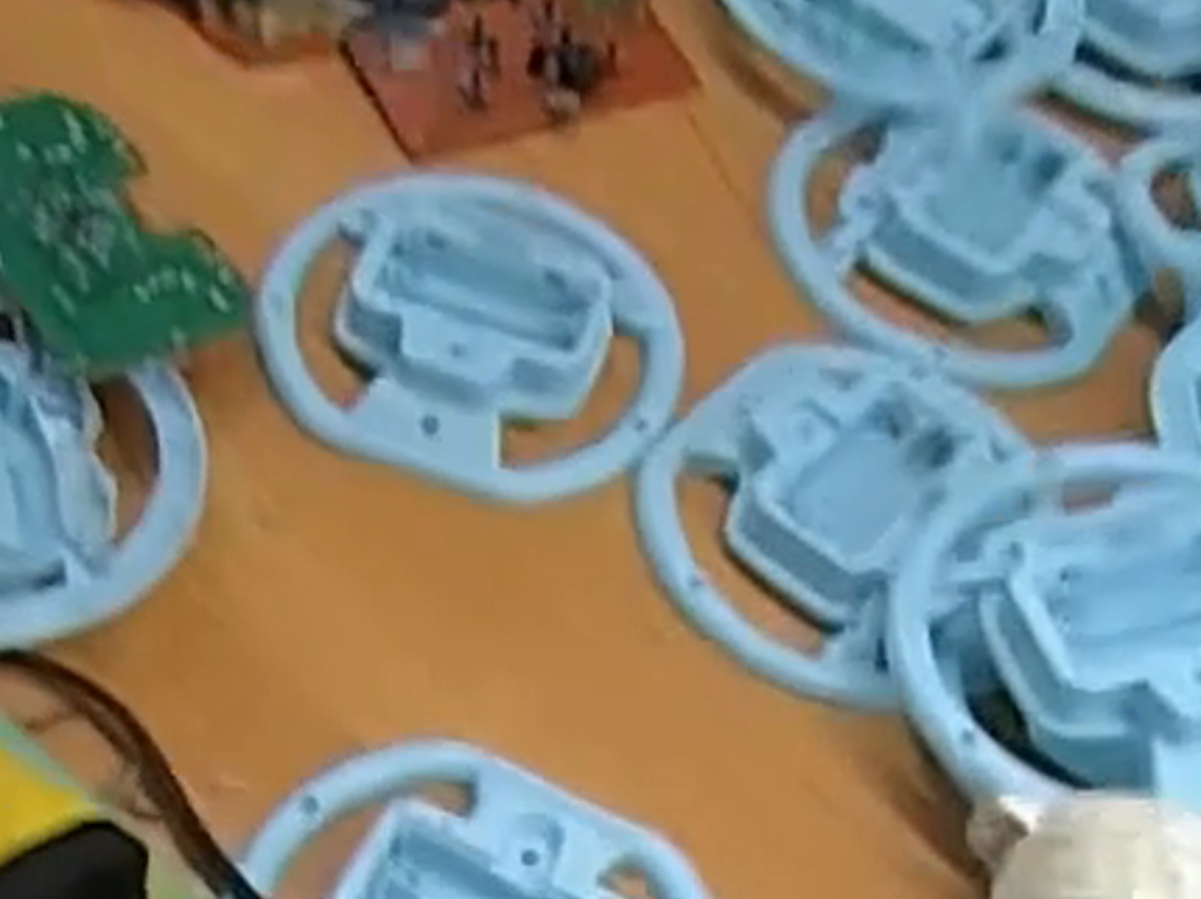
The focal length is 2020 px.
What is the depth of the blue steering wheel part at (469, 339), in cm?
49.7
